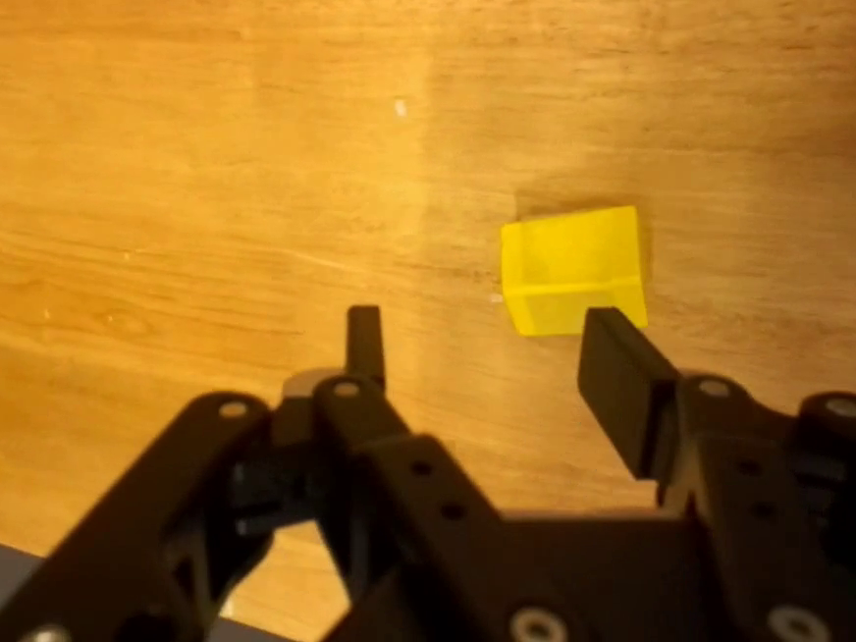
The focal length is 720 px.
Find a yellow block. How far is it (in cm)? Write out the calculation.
Location: (573, 254)
Endpoints: (500, 282), (645, 265)
Size in the image = sqrt((645 - 500)^2 + (282 - 265)^2) = 146 px
Physical size ≈ 4.5 cm
Depth = focal length * physical size / size in the image = 720 * 4.5 / 146 = 22.2 cm
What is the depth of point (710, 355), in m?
0.244
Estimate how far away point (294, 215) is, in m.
0.281
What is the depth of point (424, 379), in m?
0.288
